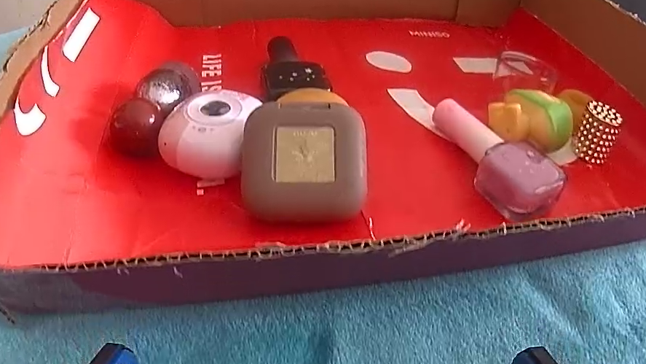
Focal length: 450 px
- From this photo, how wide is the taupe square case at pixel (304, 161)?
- ~0.048 m
